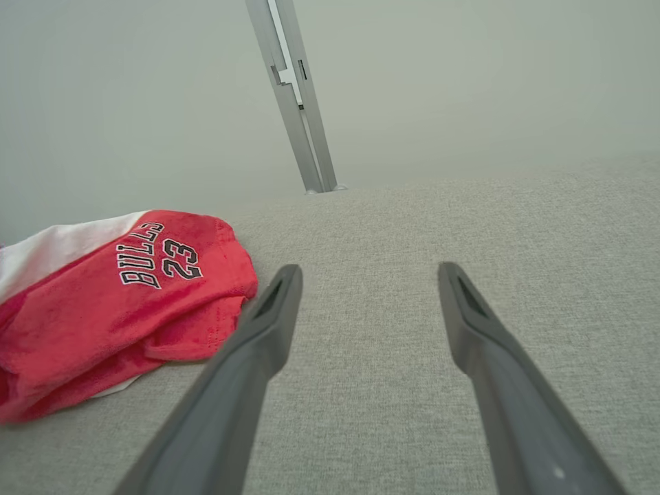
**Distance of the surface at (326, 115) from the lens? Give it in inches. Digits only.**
27.3

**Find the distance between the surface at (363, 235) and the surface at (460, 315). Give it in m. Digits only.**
0.242

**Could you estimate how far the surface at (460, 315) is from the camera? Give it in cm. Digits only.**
8.5

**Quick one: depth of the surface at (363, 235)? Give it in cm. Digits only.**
32.6

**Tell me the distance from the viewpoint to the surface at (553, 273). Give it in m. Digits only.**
0.229

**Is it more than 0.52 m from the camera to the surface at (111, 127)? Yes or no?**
yes

